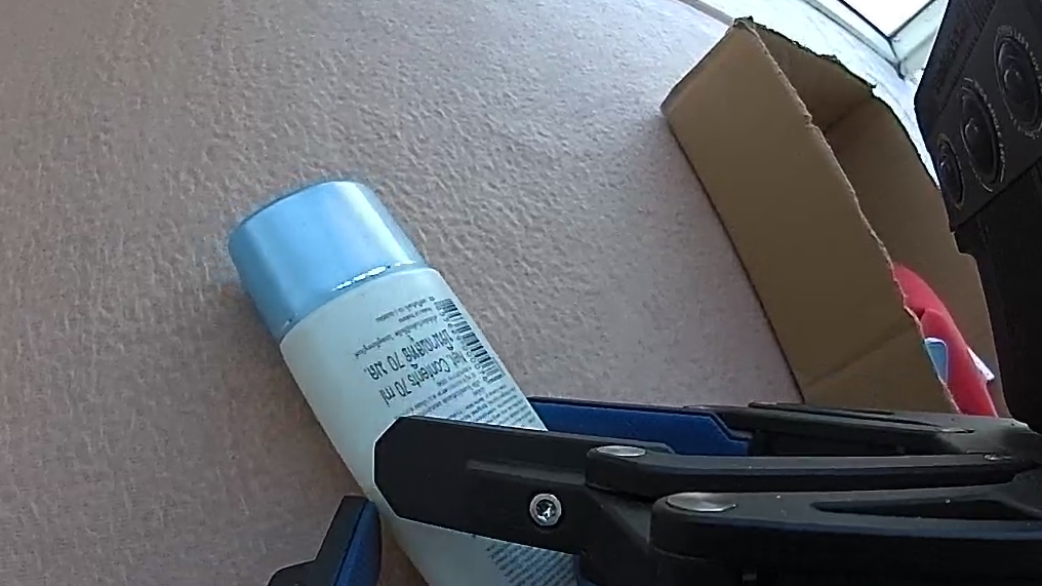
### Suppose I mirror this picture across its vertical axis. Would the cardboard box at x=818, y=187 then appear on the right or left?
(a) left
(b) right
a

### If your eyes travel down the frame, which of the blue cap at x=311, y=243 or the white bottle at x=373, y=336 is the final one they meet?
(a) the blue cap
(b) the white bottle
b

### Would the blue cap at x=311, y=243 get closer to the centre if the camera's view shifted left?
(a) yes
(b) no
a

